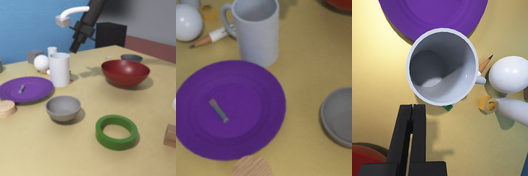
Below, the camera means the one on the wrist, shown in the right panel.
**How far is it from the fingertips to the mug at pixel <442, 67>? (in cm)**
Distance is 13.6 cm.

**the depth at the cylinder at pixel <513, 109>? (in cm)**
Roughly 20.4 cm from the viewpoint.

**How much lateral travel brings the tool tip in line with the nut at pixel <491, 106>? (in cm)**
It's 14.9 cm to the right.

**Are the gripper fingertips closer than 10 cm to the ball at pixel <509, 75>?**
No

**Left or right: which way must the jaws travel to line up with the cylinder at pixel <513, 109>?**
Right.

